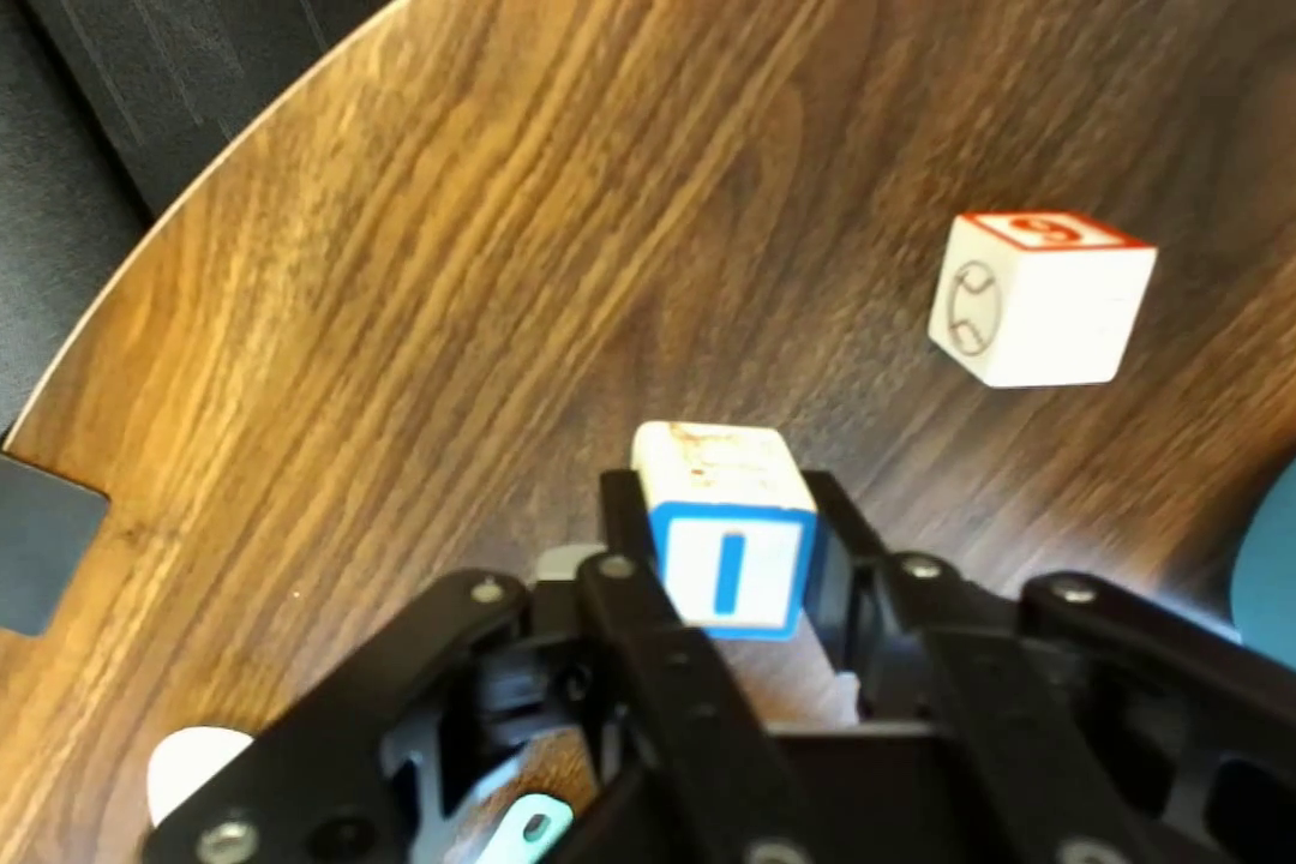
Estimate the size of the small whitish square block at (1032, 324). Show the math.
Physical size ≈ 4.2 cm
Endpoints: (1017, 385), (1061, 213)
Size in pixels = √((1061 − 1017)² + (385 − 213)²) = 178 px
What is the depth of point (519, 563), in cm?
24.0
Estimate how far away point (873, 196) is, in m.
0.200
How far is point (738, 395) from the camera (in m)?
0.222
